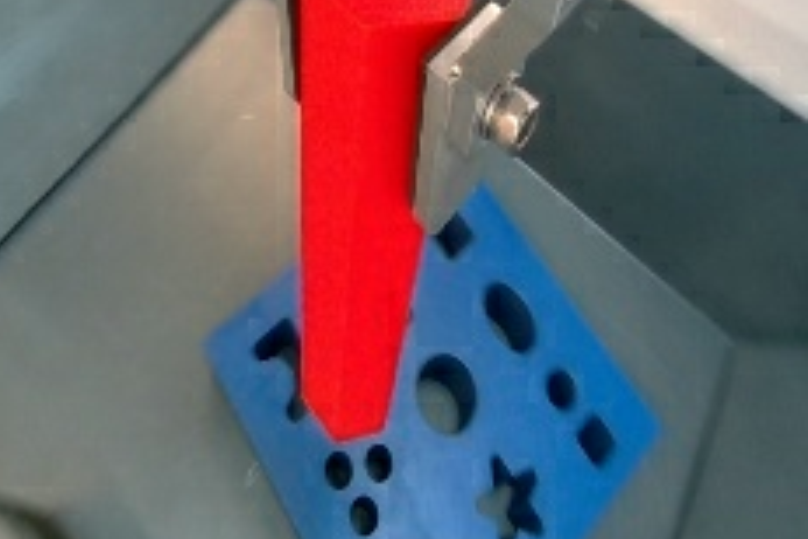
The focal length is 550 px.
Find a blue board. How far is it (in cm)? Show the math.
Location: (512, 432)
Edge pixels: (296, 522), (608, 357)
Span in the image = sqrt((608 - 296)^2 + (522 - 357)^2) = 353 px
Real span: about 23.6 cm
Distance = focal length * real span / span in the image = 550 * 23.6 / 353 = 36.8 cm
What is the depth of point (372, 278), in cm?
16.6
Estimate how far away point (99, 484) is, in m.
0.385
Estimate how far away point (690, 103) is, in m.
0.398
